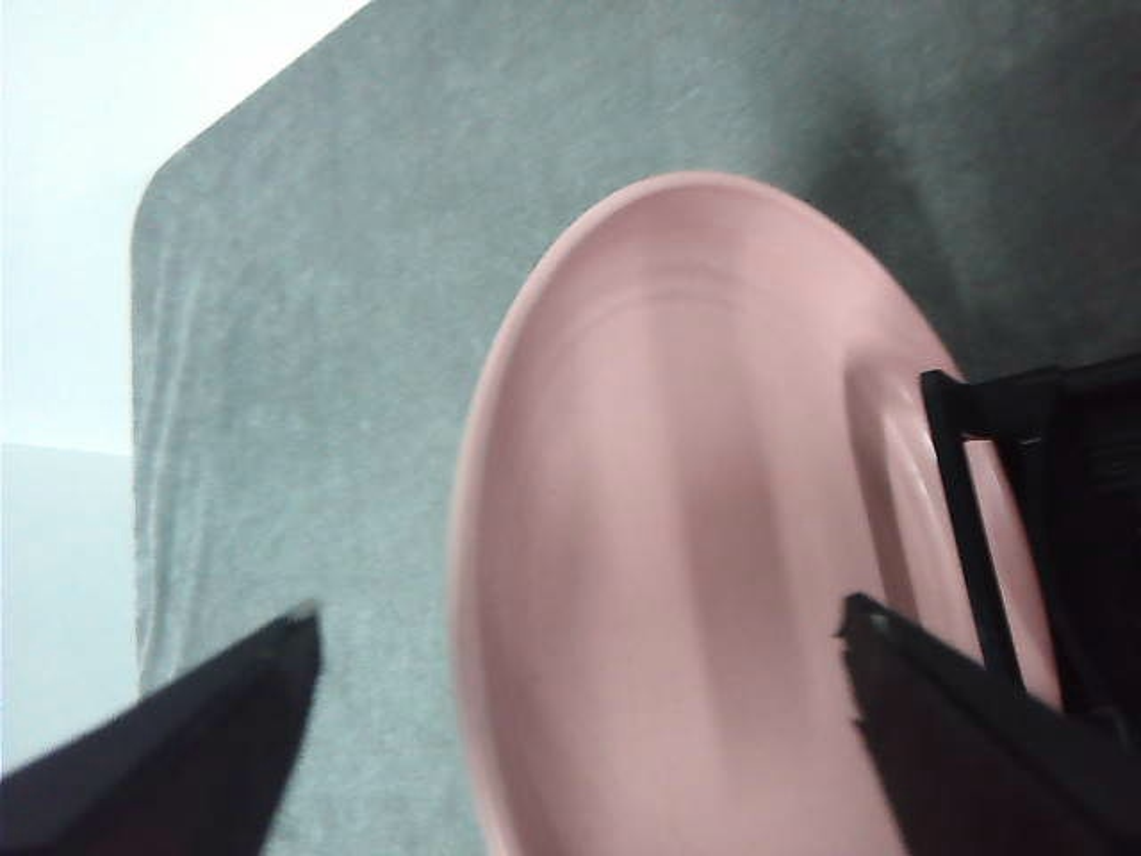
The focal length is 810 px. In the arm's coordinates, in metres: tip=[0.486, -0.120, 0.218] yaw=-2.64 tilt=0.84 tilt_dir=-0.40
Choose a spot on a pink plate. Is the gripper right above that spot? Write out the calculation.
Pink plate: pixel (714, 537)
Going straight down, the gripper lands at: (826, 633)
Error right in the image ≈ -0.016 m
Error up in the image ≈ 0.023 m
Image right, in the arm's axes = (cos(yaw), sin(yaw)) = (cos(-2.64), sin(-2.64)) = (-0.877, -0.481)
Image up, in the arm's axes = (-sin(yaw), cos(yaw)) = (0.481, -0.877)
Move = error right * image right + error up * image up = -0.016 * (-0.877, -0.481) + 0.023 * (0.481, -0.877) = (0.025, -0.012) m
New position = tip + move = (0.486, -0.120) + (0.025, -0.012) = (0.511, -0.132) m
Distance to move = sqrt(0.025^2 + (-0.012)^2) = 0.028 m
Lined up (within 0.02 m)? 0.028 >= 0.02, so no
